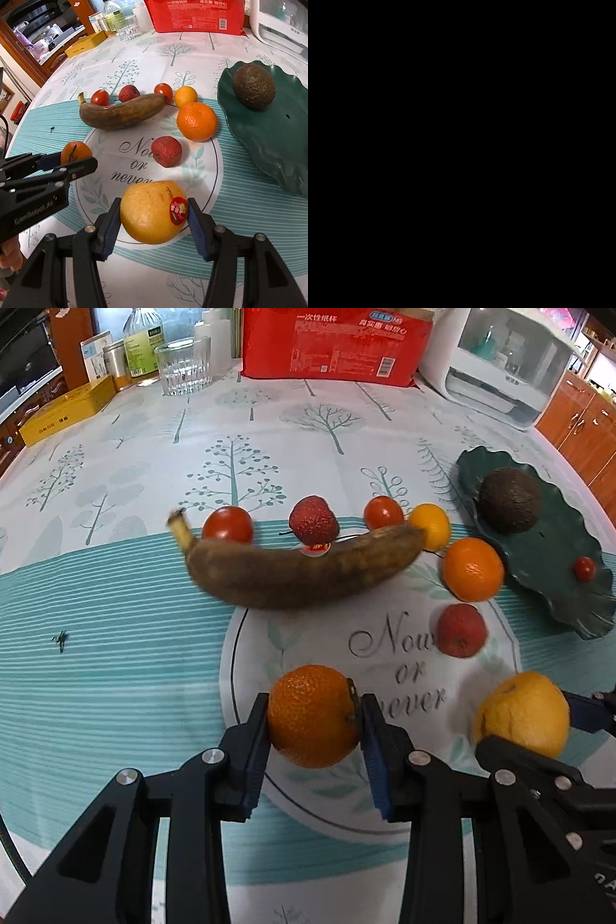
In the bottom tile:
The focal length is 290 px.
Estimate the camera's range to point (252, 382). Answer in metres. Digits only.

0.323

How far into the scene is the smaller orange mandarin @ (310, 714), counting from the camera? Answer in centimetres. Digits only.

9.3

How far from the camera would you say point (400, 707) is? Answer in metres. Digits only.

0.153

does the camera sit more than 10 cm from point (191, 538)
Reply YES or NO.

YES

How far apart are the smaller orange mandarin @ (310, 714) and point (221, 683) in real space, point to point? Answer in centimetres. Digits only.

7.5

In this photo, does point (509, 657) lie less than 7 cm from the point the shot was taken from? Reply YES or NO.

NO

